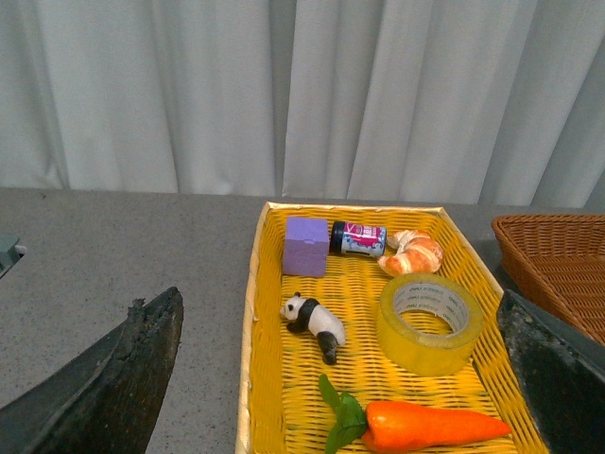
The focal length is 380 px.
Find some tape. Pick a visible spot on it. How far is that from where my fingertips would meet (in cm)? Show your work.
Where the fingertips would meet: pixel (340, 301), depth ~ 10.2 cm
Tape: pixel (429, 348), depth ~ 37.6 cm
Forward = object depth - fingertip depth = 37.6 - 10.2 = 27.4 cm
Right of the fingertips ~ 11.7 cm
Down from the fingertips ~ 9.7 cm
Distance = sqrt(forward**2 + right**2 + down**2) = sqrt(27.4**2 + 11.7**2 + 9.7**2) = 31.3 cm
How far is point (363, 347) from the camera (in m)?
0.430
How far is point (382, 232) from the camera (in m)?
0.545
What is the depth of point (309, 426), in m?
0.343
